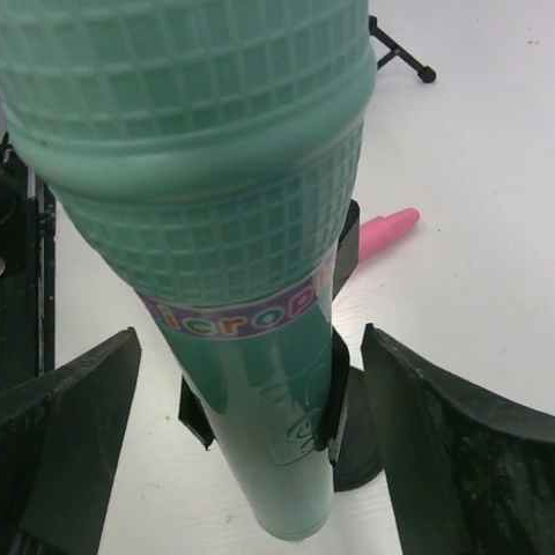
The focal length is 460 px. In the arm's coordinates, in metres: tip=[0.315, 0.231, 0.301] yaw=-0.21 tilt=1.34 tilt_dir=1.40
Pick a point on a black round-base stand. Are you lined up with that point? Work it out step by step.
Black round-base stand: at (360, 461)
Spot straight below the gripper: (250, 339)
Gap right in the image ~ 0.042 m
Gap up in the image ~ -0.015 m
Image right, in the arm's axes = (cos(yaw), sin(yaw)) = (cos(-0.21), sin(-0.21)) = (0.978, -0.208)
Image up, in the arm's axes = (-sin(yaw), cos(yaw)) = (0.208, 0.978)
Move = gap right * image right + gap up * image up = 0.042 * (0.978, -0.208) + (-0.015) * (0.208, 0.978) = (0.038, -0.023) m
Goal = tip + move = (0.315, 0.231) + (0.038, -0.023) = (0.353, 0.208) m
Distance to move = sqrt(0.038**2 + (-0.023)**2) = 0.044 m
Lined up (within 0.02 m)? 0.044 >= 0.02, so no
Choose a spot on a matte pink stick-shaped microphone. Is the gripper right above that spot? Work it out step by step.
Matte pink stick-shaped microphone: at (379, 231)
Spot straight below the gripper: (250, 339)
Gap right in the image ~ 0.080 m
Gap up in the image ~ 0.196 m
Image right, in the arm's axes = (cos(yaw), sin(yaw)) = (cos(-0.21), sin(-0.21)) = (0.978, -0.208)
Image up, in the arm's axes = (-sin(yaw), cos(yaw)) = (0.208, 0.978)
Move = gap right * image right + gap up * image up = 0.080 * (0.978, -0.208) + 0.196 * (0.208, 0.978) = (0.119, 0.175) m
Goal = tip + move = (0.315, 0.231) + (0.119, 0.175) = (0.434, 0.406) m
Distance to move = sqrt(0.119**2 + 0.175**2) = 0.212 m
Lined up (within 0.02 m)? 0.212 >= 0.02, so no
